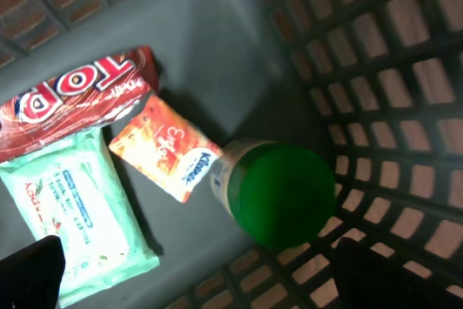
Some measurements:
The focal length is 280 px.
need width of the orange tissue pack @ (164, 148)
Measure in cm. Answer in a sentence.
From the image, the width of the orange tissue pack @ (164, 148) is estimated at 6.9 cm.
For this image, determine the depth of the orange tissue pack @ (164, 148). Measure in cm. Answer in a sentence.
Relative to the camera, the orange tissue pack @ (164, 148) sits at a depth of 21.4 cm.
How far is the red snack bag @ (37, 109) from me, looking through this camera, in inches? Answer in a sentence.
From the viewpoint of this photo, the red snack bag @ (37, 109) is 7.9 in away.
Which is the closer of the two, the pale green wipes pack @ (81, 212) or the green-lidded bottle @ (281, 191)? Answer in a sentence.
Comparing how far the pale green wipes pack @ (81, 212) and the green-lidded bottle @ (281, 191) are from the camera, the nearer is the green-lidded bottle.
